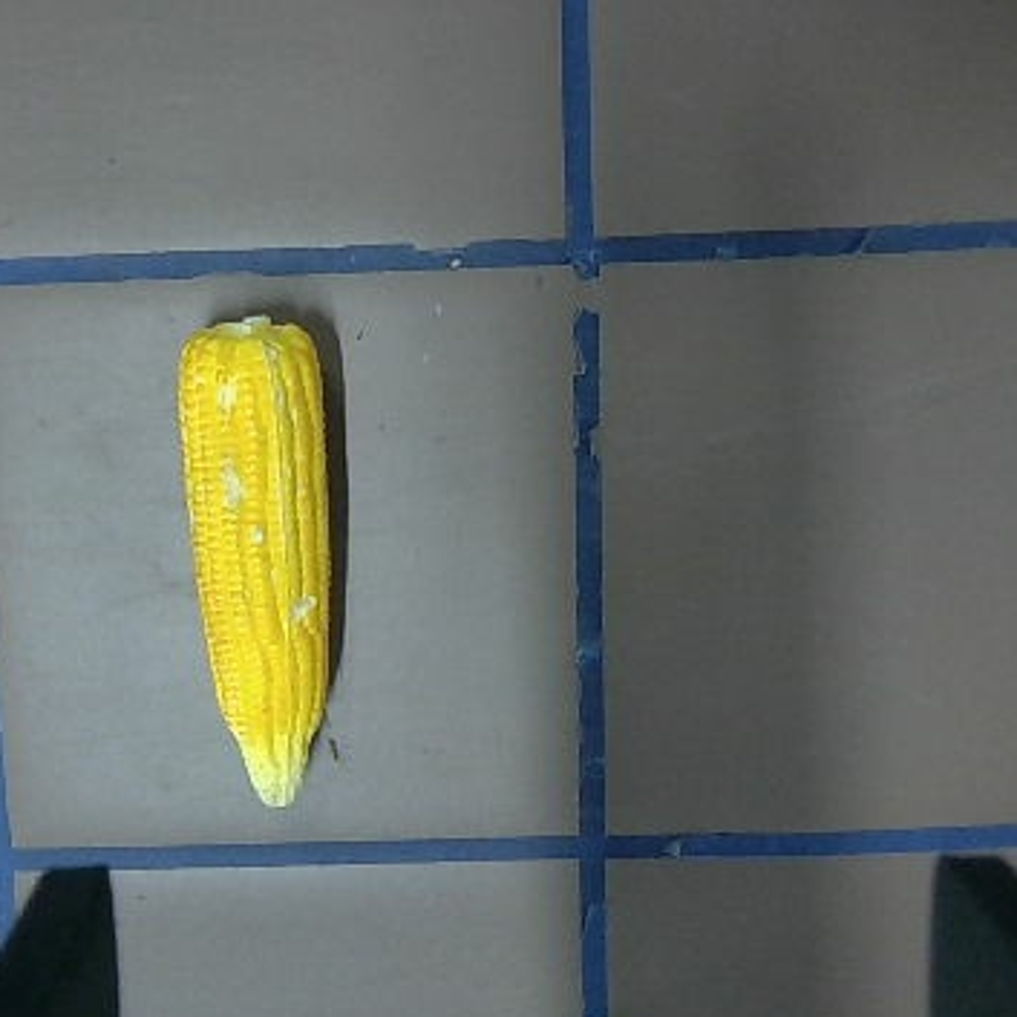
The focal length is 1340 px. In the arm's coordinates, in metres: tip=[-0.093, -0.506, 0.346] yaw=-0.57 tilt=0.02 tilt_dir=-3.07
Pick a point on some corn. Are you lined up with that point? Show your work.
Corn: pixel (249, 387)
Spot straight below the gripper: (461, 449)
Gap right in the image: about -0.074 m
Gap up in the image: about 0.031 m
Image right, in the arm's axes = (cos(yaw), sin(yaw)) = (cos(-0.57), sin(-0.57)) = (0.842, -0.540)
Image up, in the arm's axes = (-sin(yaw), cos(yaw)) = (0.540, 0.842)
Move = gap right * image right + gap up * image up = -0.074 * (0.842, -0.540) + 0.031 * (0.540, 0.842) = (-0.046, 0.066) m
Goal = tip + move = (-0.093, -0.506) + (-0.046, 0.066) = (-0.139, -0.440) m
Length of the move = sqrt((-0.046)^2 + 0.066^2) = 0.080 m
Lined up (within 0.02 m)? 0.080 >= 0.02, so no
